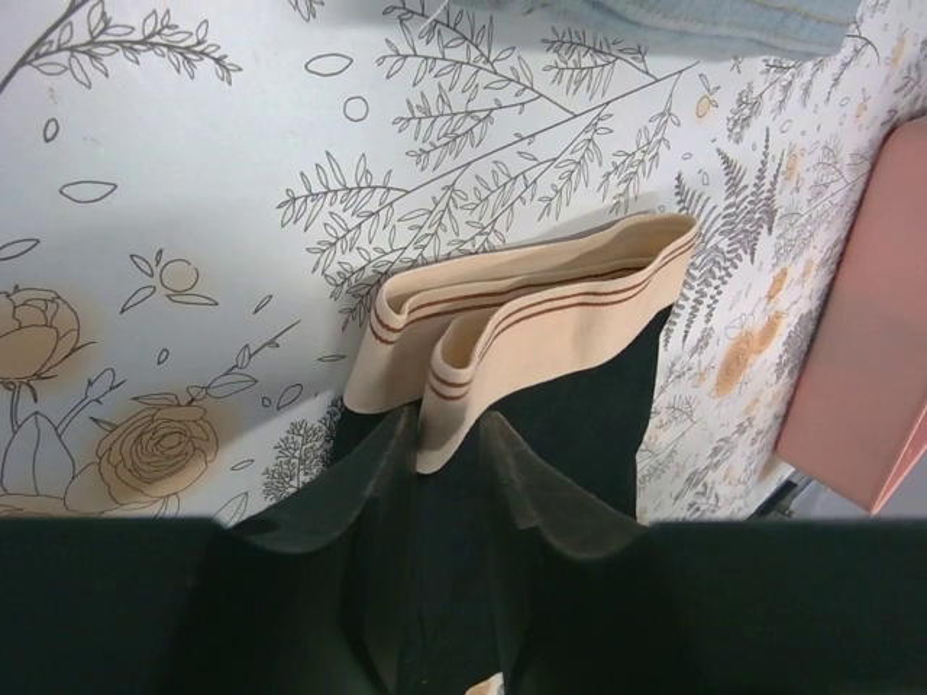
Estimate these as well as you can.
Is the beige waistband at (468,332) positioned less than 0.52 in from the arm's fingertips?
no
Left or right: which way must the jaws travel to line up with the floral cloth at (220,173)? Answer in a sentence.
With respect to the fingers, the floral cloth at (220,173) is located on the left.
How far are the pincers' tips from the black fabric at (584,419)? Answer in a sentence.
The separation between the fingertips and the black fabric at (584,419) measures 4.2 in.
